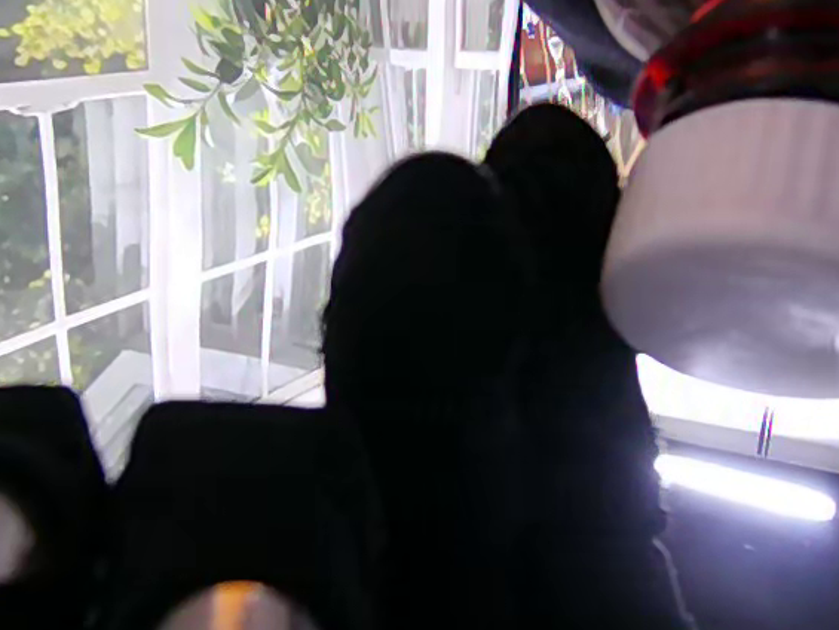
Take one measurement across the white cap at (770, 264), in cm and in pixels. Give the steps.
Real size: about 3.7 cm
Edge pixels: (768, 393), (774, 98)
Apparent size = sqrt((774 - 768)^2 + (393 - 98)^2) = 295 px
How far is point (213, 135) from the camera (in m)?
0.723
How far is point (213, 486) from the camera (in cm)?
7.6
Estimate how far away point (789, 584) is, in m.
2.304
